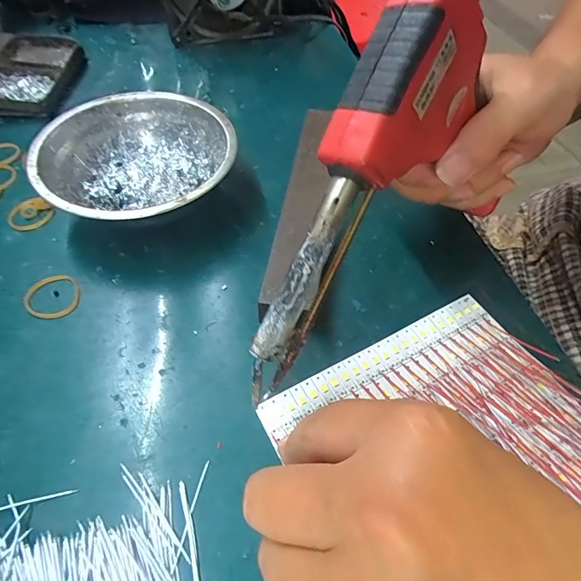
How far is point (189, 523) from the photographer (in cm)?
16.7

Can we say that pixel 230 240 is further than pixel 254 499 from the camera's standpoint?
Yes

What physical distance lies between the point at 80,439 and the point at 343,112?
0.189m

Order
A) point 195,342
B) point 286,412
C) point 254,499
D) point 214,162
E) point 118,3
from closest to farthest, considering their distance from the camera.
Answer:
point 254,499, point 286,412, point 195,342, point 214,162, point 118,3

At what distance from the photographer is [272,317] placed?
168 millimetres

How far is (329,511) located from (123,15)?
0.536m

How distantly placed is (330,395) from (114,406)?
0.357ft

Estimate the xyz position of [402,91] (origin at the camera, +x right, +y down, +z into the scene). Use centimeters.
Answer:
(4.3, -7.5, 14.9)

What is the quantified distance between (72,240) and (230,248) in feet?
0.343

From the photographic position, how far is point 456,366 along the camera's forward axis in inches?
8.22

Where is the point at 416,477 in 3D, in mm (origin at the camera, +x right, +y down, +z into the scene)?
(29, 43, 91)

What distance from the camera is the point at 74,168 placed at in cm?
27.1

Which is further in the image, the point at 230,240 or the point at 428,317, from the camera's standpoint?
the point at 230,240

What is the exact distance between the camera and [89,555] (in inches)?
6.10

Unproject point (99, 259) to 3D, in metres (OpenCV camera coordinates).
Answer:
(-0.123, -0.020, 0.253)

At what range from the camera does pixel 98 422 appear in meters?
0.192

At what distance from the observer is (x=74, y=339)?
0.719ft

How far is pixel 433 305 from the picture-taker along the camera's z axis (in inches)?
9.11

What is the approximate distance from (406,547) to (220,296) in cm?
17.2

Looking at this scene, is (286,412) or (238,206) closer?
(286,412)

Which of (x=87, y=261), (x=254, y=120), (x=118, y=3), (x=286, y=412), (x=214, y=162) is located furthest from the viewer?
(x=118, y=3)

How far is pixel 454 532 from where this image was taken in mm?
86

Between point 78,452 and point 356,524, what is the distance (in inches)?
5.86
